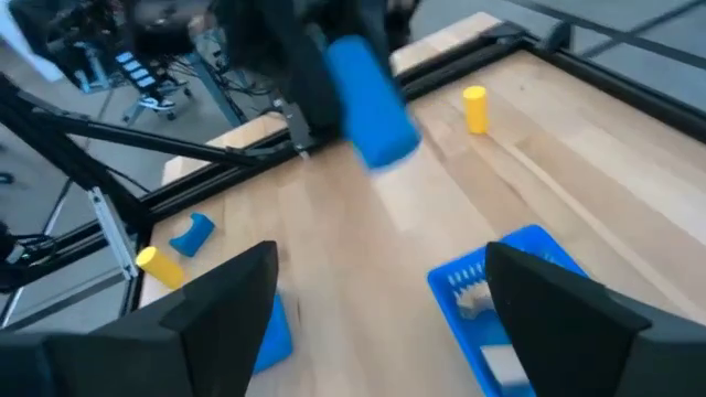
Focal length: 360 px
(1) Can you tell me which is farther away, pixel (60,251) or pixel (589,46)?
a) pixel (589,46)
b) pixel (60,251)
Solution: a
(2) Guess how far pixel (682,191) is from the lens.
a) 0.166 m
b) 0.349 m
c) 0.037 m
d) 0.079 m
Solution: b
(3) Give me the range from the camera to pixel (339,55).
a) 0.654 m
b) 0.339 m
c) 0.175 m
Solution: c
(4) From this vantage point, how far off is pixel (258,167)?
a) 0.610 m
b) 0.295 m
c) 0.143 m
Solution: a
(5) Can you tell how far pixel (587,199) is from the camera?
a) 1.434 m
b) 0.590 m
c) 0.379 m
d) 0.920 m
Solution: c
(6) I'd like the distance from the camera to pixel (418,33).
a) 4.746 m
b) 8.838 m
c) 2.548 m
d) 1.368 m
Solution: c
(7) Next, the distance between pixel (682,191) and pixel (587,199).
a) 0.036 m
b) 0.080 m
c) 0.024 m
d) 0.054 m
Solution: b
